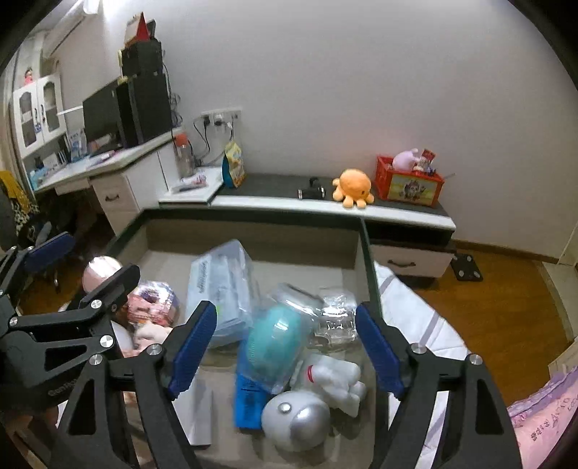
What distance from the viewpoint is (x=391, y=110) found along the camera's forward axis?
0.874 m

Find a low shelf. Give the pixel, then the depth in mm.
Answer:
[325, 202], 947 mm

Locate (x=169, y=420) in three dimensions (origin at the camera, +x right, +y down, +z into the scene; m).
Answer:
(-0.032, 0.048, 0.041)

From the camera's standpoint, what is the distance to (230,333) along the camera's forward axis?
158 mm

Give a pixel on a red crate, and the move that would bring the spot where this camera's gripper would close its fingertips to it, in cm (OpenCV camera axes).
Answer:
[410, 186], offset (59.9, -32.9, 78.3)

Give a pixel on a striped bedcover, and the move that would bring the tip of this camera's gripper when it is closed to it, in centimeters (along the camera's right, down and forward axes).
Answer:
[415,318], offset (13.1, 3.5, 6.0)

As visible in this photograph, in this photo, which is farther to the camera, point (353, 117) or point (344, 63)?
point (353, 117)

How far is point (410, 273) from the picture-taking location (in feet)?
3.360

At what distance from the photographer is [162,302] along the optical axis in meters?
0.184

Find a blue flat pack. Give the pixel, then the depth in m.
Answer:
(249, 400), 0.133 m

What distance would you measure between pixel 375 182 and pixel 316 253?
105.4cm

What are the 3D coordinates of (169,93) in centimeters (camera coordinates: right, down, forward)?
(-64.9, -86.8, 91.0)

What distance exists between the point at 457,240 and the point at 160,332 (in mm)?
1770

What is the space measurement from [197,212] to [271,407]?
0.731 feet

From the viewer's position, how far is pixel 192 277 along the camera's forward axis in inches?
7.75

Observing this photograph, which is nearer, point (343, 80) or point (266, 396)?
point (266, 396)

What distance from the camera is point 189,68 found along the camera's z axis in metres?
0.841

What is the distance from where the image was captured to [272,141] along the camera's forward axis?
3.615 ft

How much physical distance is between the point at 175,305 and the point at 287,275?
0.122 metres

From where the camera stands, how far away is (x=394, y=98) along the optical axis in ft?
2.710

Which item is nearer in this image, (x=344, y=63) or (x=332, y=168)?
(x=344, y=63)

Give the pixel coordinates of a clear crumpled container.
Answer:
(334, 321)
